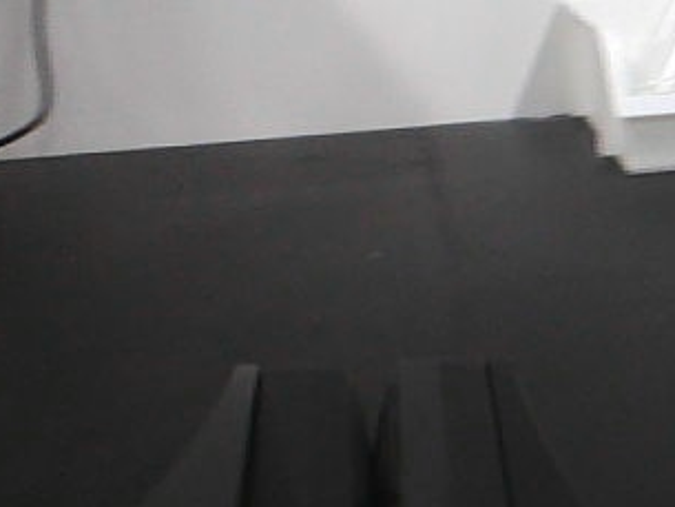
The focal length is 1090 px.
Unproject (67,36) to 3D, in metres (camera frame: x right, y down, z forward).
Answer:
(-0.252, -0.203, 1.018)

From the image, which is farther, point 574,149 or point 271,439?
point 574,149

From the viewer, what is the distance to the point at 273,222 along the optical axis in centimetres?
82.1

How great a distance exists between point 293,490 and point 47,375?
1.798 ft

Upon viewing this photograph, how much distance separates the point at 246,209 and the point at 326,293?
19.1cm

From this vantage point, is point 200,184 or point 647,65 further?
point 647,65

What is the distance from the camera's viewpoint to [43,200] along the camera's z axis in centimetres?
92.5

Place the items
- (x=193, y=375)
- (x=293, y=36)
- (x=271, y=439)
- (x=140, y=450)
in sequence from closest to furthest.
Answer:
(x=271, y=439)
(x=140, y=450)
(x=193, y=375)
(x=293, y=36)

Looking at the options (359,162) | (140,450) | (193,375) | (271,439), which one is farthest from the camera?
(359,162)

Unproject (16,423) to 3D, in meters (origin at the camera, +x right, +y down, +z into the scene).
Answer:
(-0.163, 0.086, 0.575)

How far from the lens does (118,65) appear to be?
1.028 m

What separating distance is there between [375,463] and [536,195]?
0.733 m

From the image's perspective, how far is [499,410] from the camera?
10.7cm

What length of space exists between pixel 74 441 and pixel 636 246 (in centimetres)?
36.8

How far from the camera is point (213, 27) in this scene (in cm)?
101.3

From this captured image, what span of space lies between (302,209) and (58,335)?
0.238m

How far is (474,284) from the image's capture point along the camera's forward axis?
26.65 inches

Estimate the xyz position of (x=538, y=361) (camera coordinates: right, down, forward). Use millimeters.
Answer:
(105, 56, 575)

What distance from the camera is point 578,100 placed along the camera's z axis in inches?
39.78

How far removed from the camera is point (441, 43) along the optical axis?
40.00 inches

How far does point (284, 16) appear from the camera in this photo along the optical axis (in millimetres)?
1009

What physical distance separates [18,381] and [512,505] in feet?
1.843
